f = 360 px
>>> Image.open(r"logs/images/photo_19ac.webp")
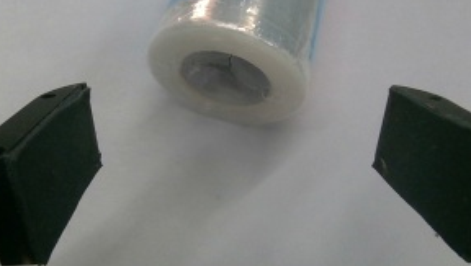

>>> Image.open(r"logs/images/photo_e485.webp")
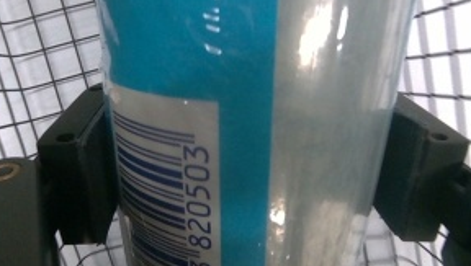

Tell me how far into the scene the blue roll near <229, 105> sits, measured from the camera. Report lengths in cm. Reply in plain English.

Depth: 6.5 cm.

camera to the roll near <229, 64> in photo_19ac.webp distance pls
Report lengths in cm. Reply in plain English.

13.3 cm, roughly.

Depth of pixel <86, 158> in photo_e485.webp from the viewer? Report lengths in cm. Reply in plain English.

Around 7.7 cm.

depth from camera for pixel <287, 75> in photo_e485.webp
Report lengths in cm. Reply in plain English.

Around 6.4 cm.

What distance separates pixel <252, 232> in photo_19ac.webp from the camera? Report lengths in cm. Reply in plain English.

Estimated at 14.2 cm.

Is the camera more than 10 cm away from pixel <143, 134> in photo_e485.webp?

no

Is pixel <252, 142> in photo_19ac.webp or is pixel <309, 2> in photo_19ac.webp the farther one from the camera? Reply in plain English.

Pixel <252, 142> in photo_19ac.webp is the more distant one.

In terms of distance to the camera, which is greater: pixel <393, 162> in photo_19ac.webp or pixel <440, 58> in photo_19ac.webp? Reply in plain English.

Probably pixel <440, 58> in photo_19ac.webp.

